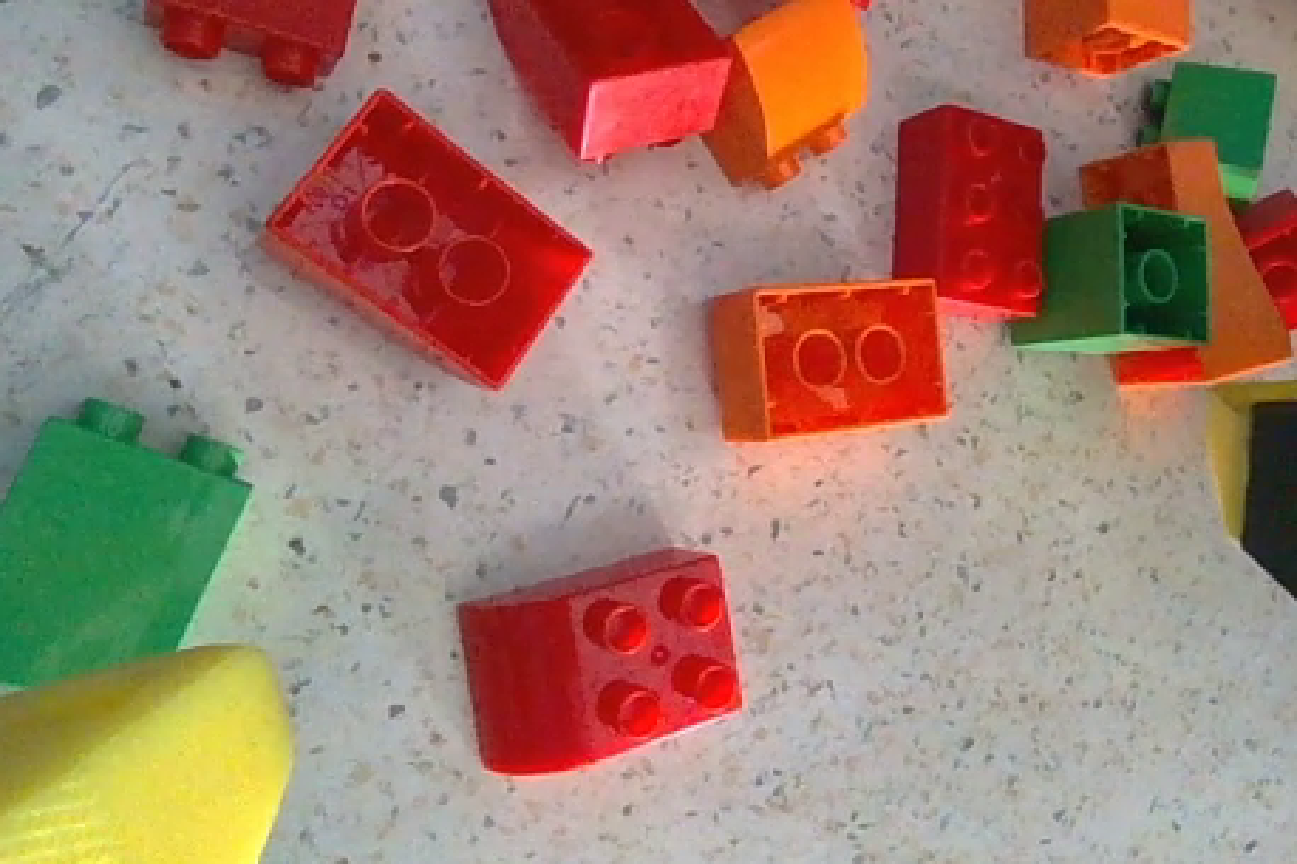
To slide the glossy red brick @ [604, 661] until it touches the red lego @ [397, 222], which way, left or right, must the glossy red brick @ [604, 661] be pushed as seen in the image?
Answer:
left
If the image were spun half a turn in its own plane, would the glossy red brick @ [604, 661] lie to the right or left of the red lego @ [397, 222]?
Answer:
left
